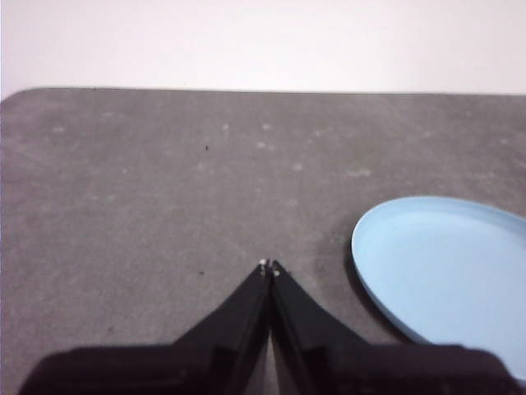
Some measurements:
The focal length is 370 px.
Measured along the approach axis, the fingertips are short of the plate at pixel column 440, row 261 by 17.5 centimeters.
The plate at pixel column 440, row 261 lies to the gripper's right.
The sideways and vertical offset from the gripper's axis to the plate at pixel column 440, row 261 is 15.1 centimeters right and 9.6 centimeters down.
